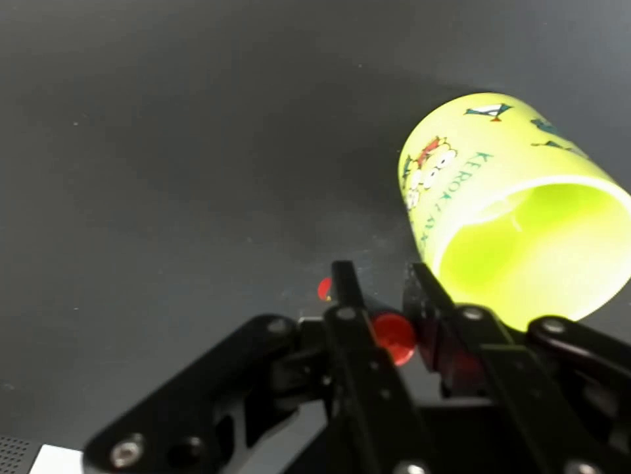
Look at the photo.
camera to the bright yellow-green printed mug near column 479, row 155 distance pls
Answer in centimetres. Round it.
22
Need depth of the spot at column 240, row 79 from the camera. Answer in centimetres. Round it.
26
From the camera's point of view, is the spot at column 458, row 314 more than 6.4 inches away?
no
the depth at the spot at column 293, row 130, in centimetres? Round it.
28
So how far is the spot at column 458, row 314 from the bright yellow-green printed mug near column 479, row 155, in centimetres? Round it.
11
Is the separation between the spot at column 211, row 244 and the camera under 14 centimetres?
no
